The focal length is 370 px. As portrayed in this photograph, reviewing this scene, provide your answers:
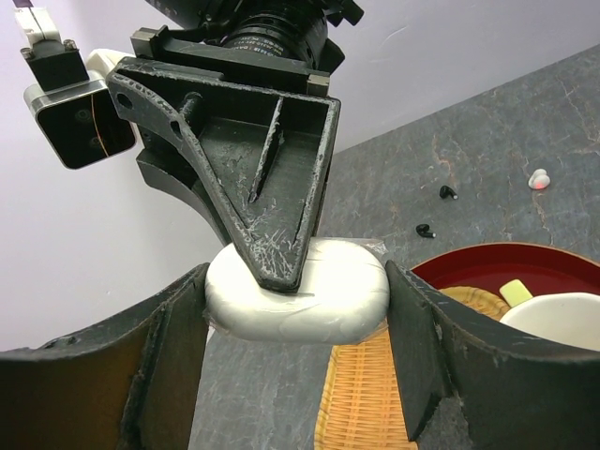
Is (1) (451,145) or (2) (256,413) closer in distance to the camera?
(2) (256,413)

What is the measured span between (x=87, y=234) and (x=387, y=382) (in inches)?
21.47

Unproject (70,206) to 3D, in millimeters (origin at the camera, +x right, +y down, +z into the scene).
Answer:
(-398, -33, 617)

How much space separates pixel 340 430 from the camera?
13.93 inches

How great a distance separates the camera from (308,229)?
5.11 inches

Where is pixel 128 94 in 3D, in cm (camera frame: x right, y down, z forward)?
(-7.5, -5.6, 15.5)

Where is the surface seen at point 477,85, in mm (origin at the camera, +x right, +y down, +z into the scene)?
(329, -269, 697)

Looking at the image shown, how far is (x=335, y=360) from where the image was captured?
0.413 metres

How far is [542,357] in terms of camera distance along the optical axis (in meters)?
0.060

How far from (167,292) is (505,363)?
0.301ft

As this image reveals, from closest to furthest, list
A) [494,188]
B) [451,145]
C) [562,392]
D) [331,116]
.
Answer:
[562,392] < [331,116] < [494,188] < [451,145]

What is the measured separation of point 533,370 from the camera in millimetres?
56

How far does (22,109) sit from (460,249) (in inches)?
27.22

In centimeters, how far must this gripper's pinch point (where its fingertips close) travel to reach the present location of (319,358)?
36.6

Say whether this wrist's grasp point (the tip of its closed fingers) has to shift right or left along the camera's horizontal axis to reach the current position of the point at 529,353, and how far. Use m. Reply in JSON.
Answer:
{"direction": "right", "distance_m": 0.042}

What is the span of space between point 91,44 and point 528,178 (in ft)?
2.488

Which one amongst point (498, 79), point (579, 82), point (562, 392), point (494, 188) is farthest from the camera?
point (498, 79)

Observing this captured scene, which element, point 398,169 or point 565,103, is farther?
point 398,169

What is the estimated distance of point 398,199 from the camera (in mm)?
612

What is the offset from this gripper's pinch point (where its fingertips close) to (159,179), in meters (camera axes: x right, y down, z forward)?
(-0.075, -0.043, 0.044)

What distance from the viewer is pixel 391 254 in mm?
529

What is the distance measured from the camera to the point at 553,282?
0.337 metres

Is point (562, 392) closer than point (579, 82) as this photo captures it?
Yes

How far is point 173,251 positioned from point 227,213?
0.638 m

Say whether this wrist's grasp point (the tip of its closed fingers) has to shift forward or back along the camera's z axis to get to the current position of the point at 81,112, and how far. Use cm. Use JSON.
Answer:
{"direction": "forward", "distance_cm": 3.9}

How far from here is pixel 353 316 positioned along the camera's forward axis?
0.121 m

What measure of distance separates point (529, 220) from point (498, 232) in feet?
0.112
